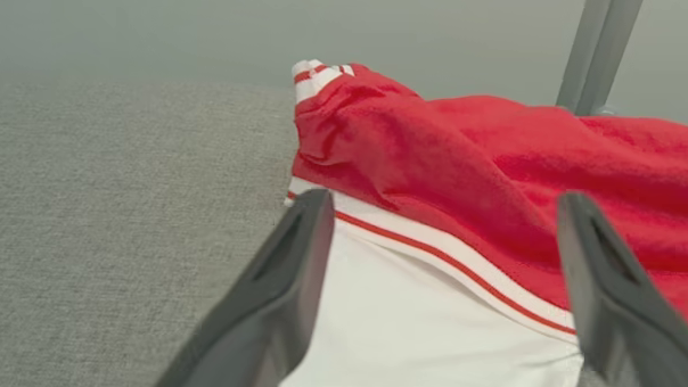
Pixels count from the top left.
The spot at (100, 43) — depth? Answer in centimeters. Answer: ~69.9 cm
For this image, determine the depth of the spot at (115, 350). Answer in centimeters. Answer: ~21.2 cm
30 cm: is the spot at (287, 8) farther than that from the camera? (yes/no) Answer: Yes
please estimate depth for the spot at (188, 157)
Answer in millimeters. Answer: ~314 mm
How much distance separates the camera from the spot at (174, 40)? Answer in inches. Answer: ~27.2 in
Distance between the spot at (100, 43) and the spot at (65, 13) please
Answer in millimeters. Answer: ~48 mm
